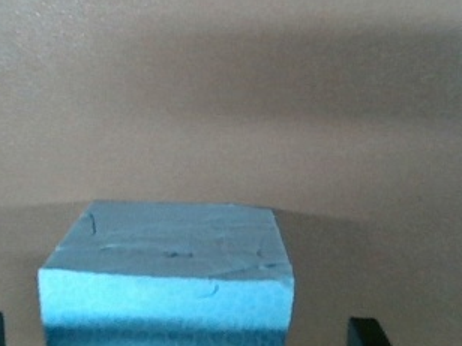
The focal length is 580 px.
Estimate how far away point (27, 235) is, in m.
0.194
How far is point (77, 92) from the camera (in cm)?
18.7
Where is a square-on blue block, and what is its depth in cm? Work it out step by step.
Pixel: (167, 297)
Opposite edges: (47, 343), (284, 343)
Size in pixels = 284 − 47 = 237 px
Real size ≈ 5.3 cm
Distance = focal length × real size / size in pixels = 580 × 5.3 / 237 = 13.0 cm
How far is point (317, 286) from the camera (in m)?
0.197
